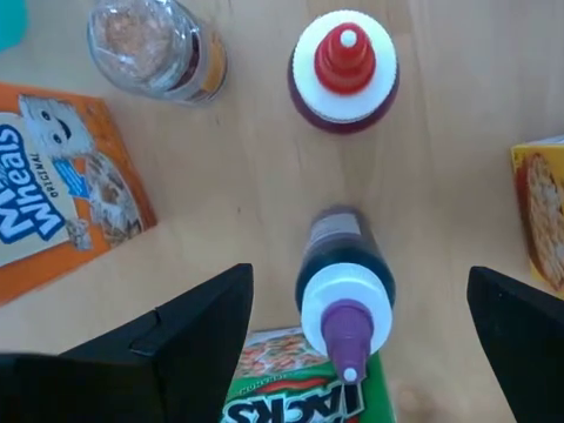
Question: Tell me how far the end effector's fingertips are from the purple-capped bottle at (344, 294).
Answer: 6 millimeters.

